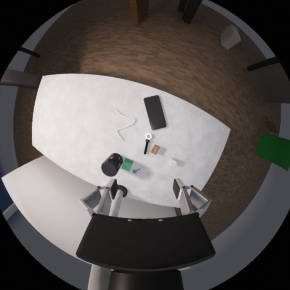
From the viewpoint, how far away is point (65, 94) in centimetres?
39.3

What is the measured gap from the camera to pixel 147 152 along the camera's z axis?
1.541 ft

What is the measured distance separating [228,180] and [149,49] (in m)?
2.471

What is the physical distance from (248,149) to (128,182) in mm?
2216

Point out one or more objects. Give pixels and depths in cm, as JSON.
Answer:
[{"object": "phone", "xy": [155, 112], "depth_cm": 41.7}, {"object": "bolt", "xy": [146, 146], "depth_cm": 44.9}, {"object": "key", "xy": [135, 171], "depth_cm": 49.0}, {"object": "block", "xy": [155, 149], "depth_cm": 43.8}, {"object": "cube", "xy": [127, 164], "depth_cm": 44.1}, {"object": "can", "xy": [112, 164], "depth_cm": 36.8}]

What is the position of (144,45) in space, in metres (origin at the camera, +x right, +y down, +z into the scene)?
(-0.003, -1.304, 0.822)

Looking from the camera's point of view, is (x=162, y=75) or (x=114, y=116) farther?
(x=162, y=75)

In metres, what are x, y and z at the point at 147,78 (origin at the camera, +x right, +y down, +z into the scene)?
(0.033, -0.759, 0.955)

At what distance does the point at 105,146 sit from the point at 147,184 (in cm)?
30.3

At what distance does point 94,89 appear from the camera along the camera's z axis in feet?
1.297

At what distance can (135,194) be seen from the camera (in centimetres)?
53.4

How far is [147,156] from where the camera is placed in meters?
0.474

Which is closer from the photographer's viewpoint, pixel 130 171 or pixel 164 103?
pixel 164 103

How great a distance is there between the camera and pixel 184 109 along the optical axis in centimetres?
41.8

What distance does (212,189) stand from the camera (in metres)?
1.324

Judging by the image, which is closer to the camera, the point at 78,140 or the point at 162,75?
the point at 78,140

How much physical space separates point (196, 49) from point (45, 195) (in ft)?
7.462

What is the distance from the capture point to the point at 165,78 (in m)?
0.949
